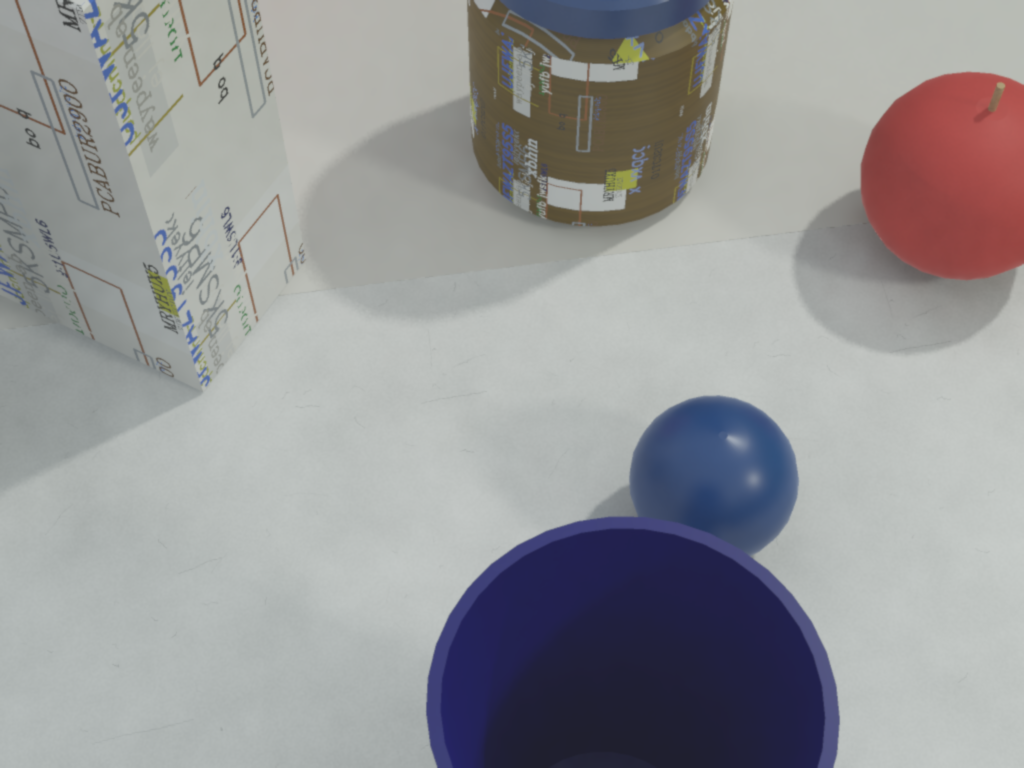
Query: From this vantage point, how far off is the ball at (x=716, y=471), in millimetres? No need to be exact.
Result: approximately 413 mm
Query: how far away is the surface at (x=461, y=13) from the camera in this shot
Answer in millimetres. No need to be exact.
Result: approximately 578 mm
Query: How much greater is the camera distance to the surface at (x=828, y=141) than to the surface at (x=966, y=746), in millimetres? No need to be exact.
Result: approximately 123 mm
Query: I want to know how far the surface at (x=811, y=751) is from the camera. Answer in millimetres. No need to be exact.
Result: approximately 312 mm
